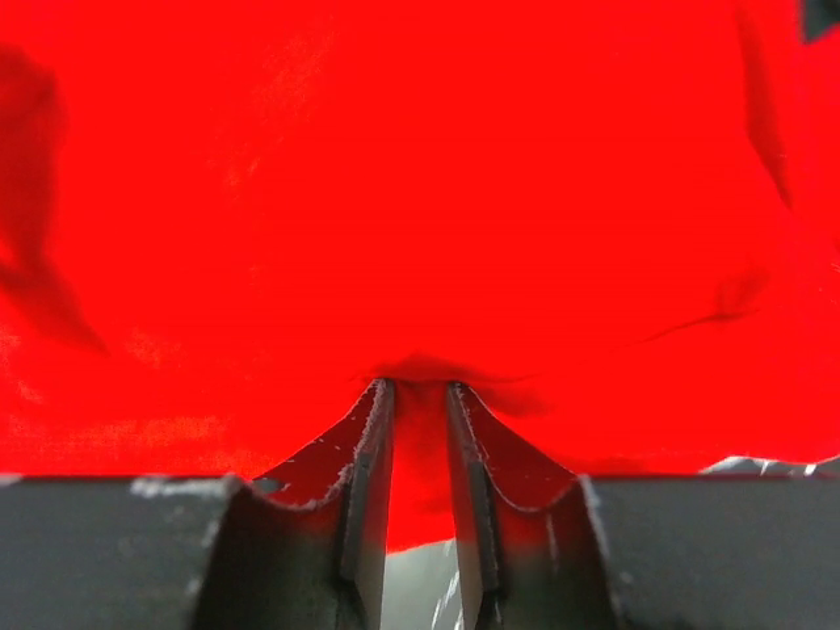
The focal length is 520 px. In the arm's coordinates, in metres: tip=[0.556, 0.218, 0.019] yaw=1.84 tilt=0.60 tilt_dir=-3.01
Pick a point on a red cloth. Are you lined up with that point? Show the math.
Red cloth: at (561, 206)
Where the gripper would land if lowered vertically: (419, 387)
Error right in the picture ≈ 0.038 m
Error up in the picture ≈ 0.051 m
Picture right, in the arm's axes = (cos(yaw), sin(yaw)) = (cos(1.84), sin(1.84)) = (-0.266, 0.964)
Picture up, in the arm's axes = (-sin(yaw), cos(yaw)) = (-0.964, -0.266)
Move = error right × picture right + error up × picture up = 0.038 × (-0.266, 0.964) + 0.051 × (-0.964, -0.266) = (-0.059, 0.023) m
New position = tip + move = (0.556, 0.218) + (-0.059, 0.023) = (0.497, 0.241) m
Length of the move = √((-0.059)² + 0.023²) = 0.063 m
Lined up (within 0.02 m)? 0.063 ≥ 0.02, so no
